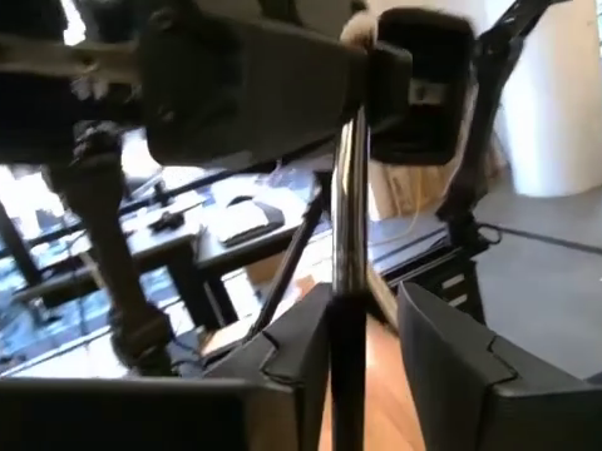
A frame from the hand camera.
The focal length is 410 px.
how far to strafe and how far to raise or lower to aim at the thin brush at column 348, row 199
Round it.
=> left 0cm, up 3cm
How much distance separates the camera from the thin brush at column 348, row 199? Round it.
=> 10cm
